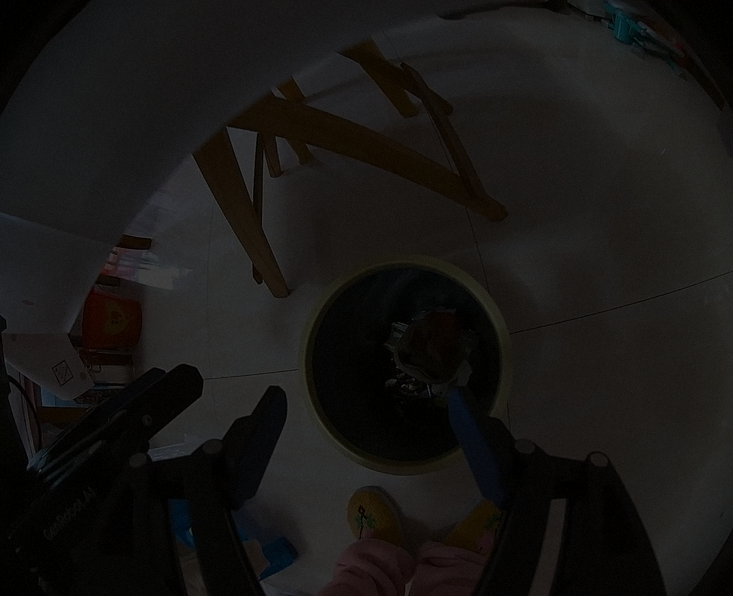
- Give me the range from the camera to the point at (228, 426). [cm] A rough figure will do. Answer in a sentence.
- The z-distance from the camera to the point at (228, 426) is 69 cm.
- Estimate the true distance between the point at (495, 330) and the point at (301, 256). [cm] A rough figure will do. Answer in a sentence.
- The Euclidean distance from the point at (495, 330) to the point at (301, 256) measures 50 cm.
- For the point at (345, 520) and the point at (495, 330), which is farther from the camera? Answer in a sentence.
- In terms of distance to the camera, between the point at (345, 520) and the point at (495, 330) the larger belongs to the point at (345, 520).
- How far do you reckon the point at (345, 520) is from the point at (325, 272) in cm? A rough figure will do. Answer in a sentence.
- Taking depth into account, the point at (345, 520) and the point at (325, 272) are 57 cm apart.
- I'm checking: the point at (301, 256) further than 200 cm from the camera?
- No.
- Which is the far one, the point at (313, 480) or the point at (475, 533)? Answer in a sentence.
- Comparing the point at (475, 533) and the point at (313, 480), the more distant object is the point at (313, 480).
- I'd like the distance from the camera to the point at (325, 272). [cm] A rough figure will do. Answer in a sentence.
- In camera coordinates, the point at (325, 272) has a depth of 61 cm.
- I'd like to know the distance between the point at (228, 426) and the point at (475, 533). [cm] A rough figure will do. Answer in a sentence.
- The actual distance between the point at (228, 426) and the point at (475, 533) is close to 68 cm.
